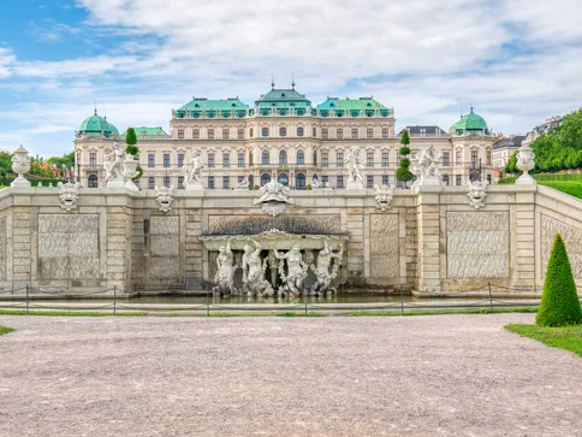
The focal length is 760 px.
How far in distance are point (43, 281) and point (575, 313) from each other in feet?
56.2

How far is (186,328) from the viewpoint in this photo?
646 inches

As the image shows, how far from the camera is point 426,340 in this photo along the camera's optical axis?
14.6 m

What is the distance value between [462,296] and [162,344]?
14.3 metres

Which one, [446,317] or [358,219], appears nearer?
[446,317]

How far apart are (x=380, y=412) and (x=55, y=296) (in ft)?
59.6

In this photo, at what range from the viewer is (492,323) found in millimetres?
17453

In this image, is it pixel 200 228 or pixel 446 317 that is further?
pixel 200 228

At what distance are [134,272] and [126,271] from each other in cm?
107

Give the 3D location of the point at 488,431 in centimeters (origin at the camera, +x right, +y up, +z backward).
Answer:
(213, -229, -824)

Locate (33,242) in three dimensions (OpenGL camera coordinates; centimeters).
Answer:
(-876, -82, -2549)

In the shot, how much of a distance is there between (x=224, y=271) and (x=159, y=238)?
327 centimetres

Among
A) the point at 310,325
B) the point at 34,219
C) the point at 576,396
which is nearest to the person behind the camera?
the point at 576,396

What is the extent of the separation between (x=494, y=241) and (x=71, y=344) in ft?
54.4

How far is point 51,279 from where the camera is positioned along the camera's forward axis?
2545cm

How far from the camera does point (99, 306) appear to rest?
67.4 ft

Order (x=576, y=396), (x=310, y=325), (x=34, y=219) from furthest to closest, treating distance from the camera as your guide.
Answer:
(x=34, y=219), (x=310, y=325), (x=576, y=396)

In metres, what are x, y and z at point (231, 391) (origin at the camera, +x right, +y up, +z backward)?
(-0.79, -2.29, -10.01)

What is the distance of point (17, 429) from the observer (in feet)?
26.9

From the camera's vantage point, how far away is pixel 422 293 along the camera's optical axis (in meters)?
25.9

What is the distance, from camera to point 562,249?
53.9 feet

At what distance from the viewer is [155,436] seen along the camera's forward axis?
7.93m

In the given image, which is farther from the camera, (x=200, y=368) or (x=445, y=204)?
(x=445, y=204)
